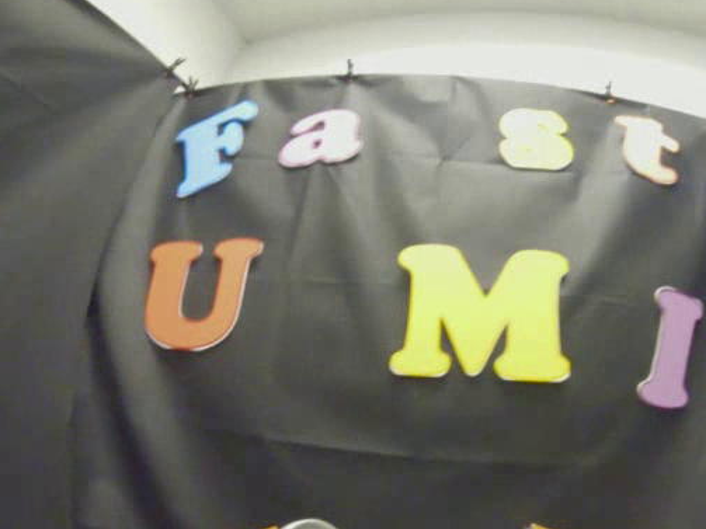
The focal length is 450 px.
Between the spot at pixel [221, 169] and the spot at pixel [315, 442], the object deeper in the scene is the spot at pixel [221, 169].
Between the spot at pixel [225, 362] and the spot at pixel [433, 49], the object deeper in the scene is the spot at pixel [433, 49].
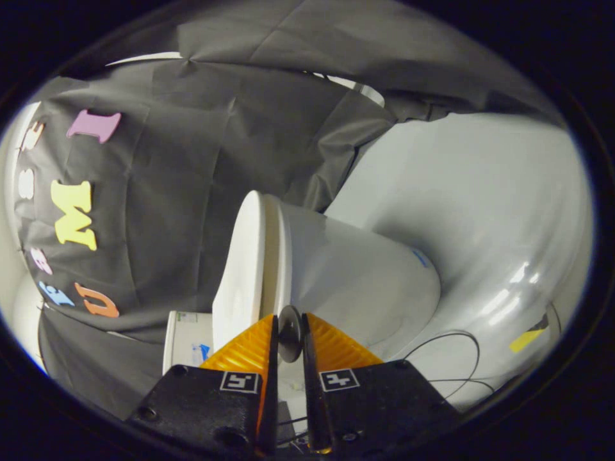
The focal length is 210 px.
Between the spot at pixel [192, 112] and the spot at pixel [138, 345], the object deeper in the scene is the spot at pixel [138, 345].
Between the spot at pixel [141, 232] and the spot at pixel [125, 162], the object deeper in the scene is the spot at pixel [141, 232].
